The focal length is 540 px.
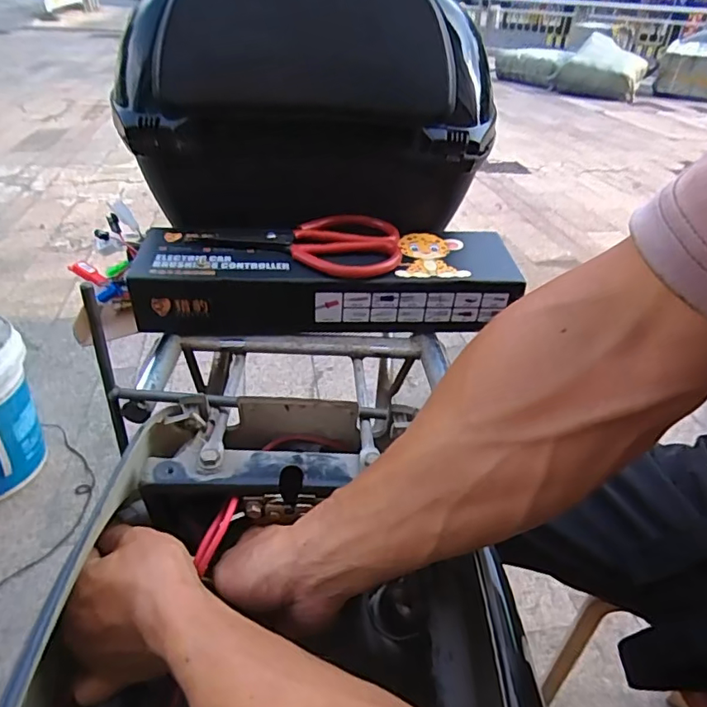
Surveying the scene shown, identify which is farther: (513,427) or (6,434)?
(6,434)

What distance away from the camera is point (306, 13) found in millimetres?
476

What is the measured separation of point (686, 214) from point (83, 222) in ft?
7.616

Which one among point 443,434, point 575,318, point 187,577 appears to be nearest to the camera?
point 575,318

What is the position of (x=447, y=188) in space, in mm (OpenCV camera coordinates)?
(88, -155, 505)

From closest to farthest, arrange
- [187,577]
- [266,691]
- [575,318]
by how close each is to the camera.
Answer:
1. [266,691]
2. [575,318]
3. [187,577]

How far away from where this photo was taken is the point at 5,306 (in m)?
1.740

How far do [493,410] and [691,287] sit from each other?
0.317 ft

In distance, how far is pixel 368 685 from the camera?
0.220 m

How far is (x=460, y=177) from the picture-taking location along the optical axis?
49.4 cm

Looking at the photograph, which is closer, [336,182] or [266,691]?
[266,691]

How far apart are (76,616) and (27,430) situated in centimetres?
96.1

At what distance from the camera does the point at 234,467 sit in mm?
372

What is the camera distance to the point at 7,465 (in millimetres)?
1092

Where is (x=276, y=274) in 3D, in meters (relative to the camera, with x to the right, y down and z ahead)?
(-0.066, -0.067, 0.458)

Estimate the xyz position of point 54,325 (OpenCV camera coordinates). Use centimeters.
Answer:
(-92.8, -8.6, 166.6)

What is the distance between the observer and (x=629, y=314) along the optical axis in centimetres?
22.4

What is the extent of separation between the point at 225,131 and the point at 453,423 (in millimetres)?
352

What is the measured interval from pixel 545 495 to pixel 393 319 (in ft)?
0.833

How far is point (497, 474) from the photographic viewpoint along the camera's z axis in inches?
10.22

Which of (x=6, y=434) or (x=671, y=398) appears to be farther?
(x=6, y=434)

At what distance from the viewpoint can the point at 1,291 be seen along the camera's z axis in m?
1.809

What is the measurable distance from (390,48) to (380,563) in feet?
1.490
